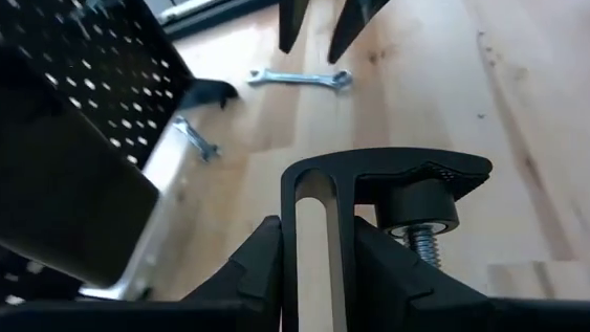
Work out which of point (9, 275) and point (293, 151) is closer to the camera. Comparing point (9, 275) and point (293, 151), the smaller distance from the camera belongs to point (9, 275).
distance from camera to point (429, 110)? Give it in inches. The distance between the lens and point (429, 110) is 11.0 inches.
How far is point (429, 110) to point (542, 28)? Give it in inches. Measured in 3D, the distance from point (429, 110) to point (542, 28) is 4.8 inches.
